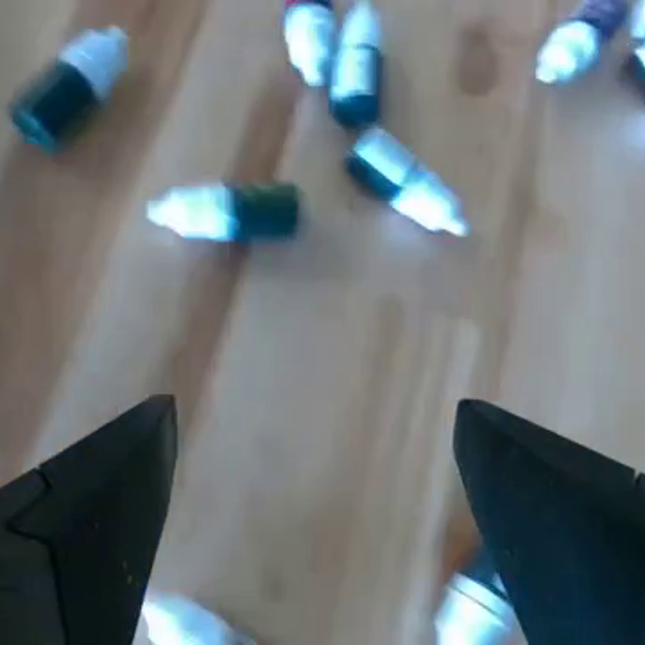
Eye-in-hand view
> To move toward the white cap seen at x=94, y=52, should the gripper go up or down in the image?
up
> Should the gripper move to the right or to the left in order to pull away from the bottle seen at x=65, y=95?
right
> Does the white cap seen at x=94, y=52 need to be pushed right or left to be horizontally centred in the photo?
right
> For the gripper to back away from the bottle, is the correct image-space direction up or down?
down
